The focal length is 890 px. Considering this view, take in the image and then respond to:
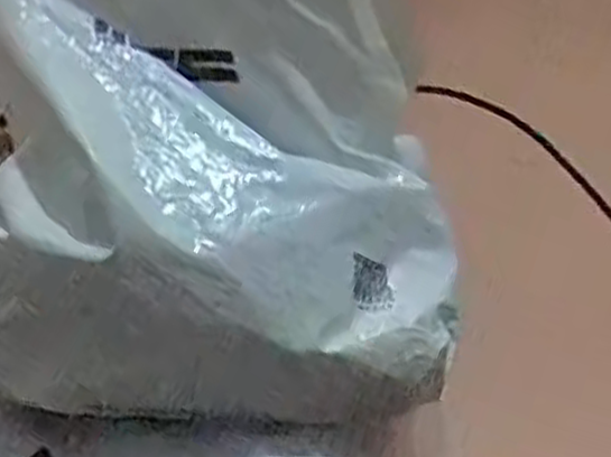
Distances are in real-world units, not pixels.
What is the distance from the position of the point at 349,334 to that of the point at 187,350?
0.082 meters

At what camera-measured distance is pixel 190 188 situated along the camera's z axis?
0.469 metres

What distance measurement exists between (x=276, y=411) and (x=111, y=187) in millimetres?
140

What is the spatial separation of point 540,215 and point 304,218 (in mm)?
287

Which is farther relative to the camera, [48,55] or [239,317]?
[48,55]

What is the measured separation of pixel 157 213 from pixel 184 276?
0.036 metres

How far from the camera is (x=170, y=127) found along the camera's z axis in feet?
1.611

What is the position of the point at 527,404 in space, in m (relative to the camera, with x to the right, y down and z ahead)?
(0.222, 0.177, 0.873)

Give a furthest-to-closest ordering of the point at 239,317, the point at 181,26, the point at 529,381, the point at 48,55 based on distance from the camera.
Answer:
the point at 529,381, the point at 181,26, the point at 48,55, the point at 239,317

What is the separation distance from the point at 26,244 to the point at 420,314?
0.674ft

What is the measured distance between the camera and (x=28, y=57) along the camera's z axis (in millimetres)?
505

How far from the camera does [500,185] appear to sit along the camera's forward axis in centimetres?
68.4

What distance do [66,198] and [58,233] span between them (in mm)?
18

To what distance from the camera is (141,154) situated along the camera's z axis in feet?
1.550

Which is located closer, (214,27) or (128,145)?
(128,145)

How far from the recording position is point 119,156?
46.4cm

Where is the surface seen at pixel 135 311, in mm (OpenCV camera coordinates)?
(-84, 42, 452)

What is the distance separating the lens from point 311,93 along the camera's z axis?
0.544 meters

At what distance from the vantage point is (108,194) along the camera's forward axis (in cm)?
44.8

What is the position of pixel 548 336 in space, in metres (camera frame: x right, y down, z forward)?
(0.228, 0.102, 0.817)

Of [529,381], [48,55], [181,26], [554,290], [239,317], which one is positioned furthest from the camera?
[529,381]

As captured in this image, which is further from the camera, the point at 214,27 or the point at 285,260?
the point at 214,27

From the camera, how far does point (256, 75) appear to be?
535 mm
